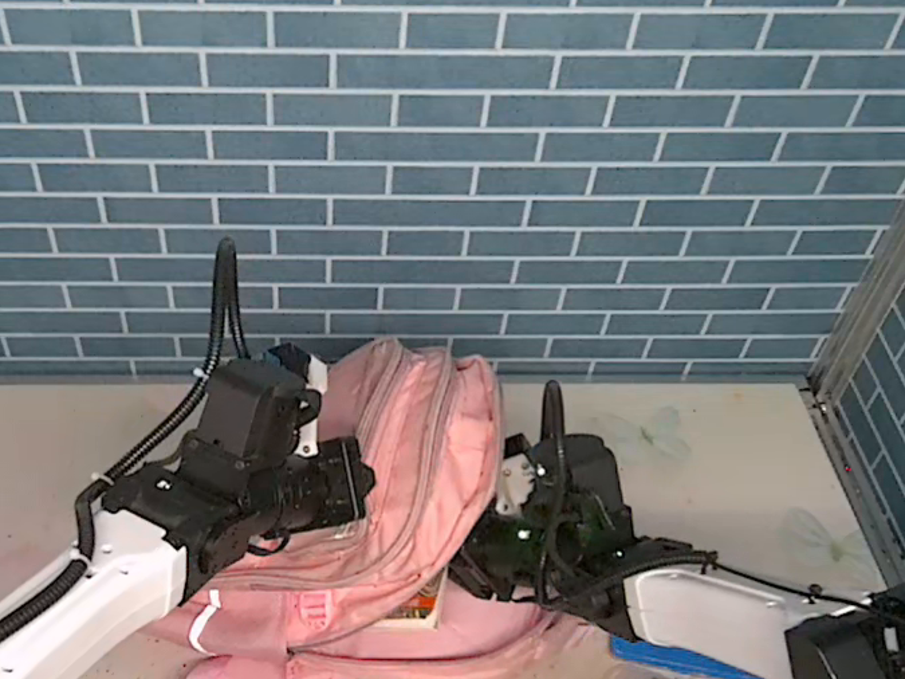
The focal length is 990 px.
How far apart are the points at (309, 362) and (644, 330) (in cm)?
59.4
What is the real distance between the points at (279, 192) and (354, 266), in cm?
12.8
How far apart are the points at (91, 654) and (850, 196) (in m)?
0.962
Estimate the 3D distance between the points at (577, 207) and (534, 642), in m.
0.473
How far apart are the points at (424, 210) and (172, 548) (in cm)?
62.6
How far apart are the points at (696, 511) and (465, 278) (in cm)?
37.7
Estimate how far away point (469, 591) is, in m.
0.917
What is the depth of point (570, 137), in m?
1.013
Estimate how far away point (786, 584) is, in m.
0.610
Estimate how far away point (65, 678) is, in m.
0.538
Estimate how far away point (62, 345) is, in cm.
123.5
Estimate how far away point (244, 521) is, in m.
0.648
